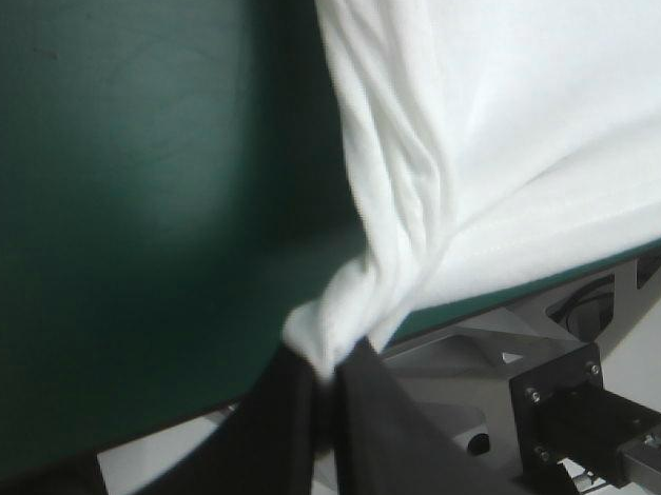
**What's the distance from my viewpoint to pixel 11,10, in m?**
The depth is 0.147 m.

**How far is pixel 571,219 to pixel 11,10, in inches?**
They're about 8.5 in apart.

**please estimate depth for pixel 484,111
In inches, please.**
Depth: 7.6 in.

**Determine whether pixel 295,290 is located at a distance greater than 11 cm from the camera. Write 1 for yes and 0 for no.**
1

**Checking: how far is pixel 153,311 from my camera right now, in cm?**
The camera is 17.6 cm from pixel 153,311.

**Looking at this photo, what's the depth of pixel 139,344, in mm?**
Approximately 177 mm.

